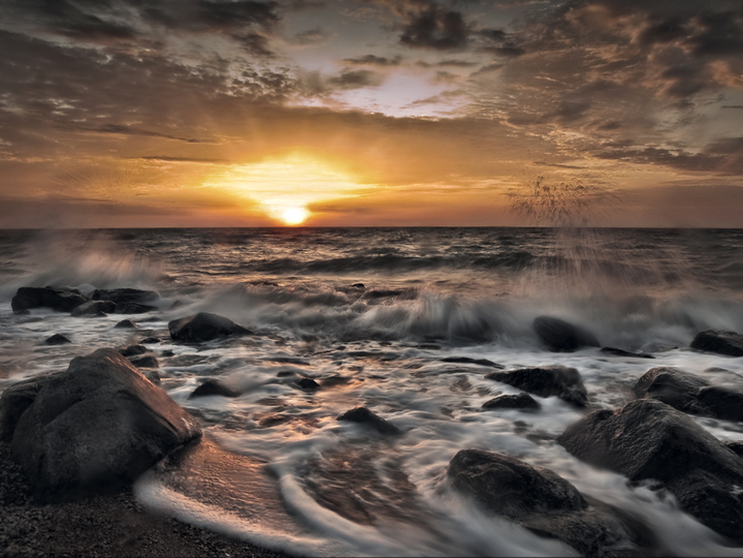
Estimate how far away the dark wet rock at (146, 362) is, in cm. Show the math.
Opposite edges: (130, 361), (157, 361)
True size ≈ 36.2 cm
Size in the image = 157 − 130 = 27 px
Focal length ≈ 440 px
Depth = focal length × true size / size in the image = 440 × 36.2 / 27 = 589.9 cm
